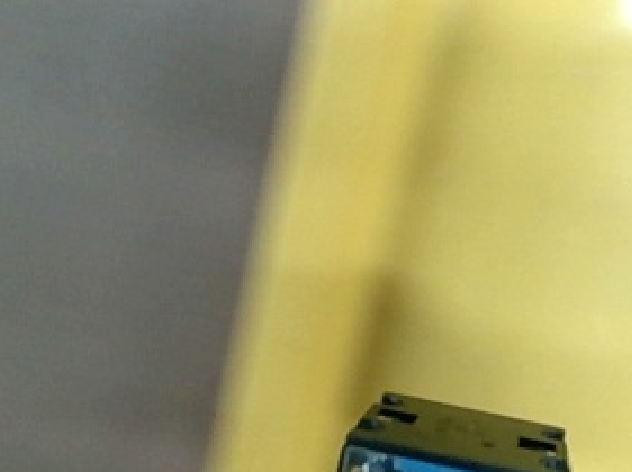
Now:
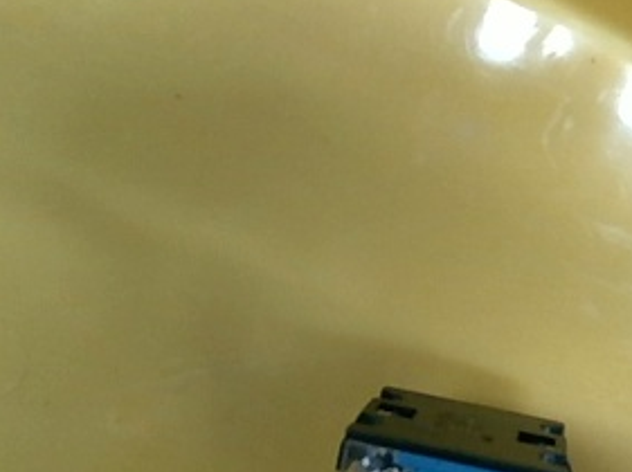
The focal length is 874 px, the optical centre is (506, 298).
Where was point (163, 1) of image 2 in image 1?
out of view
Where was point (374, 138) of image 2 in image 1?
out of view
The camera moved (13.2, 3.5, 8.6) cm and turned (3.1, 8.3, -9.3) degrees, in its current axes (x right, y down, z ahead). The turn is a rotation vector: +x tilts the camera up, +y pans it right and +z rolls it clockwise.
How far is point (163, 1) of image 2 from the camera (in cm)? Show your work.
In image 1: out of view, so can't triangulate
Depth ≈ 15.0 cm
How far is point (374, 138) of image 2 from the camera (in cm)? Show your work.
In image 1: out of view, so can't triangulate
Depth ≈ 15.5 cm
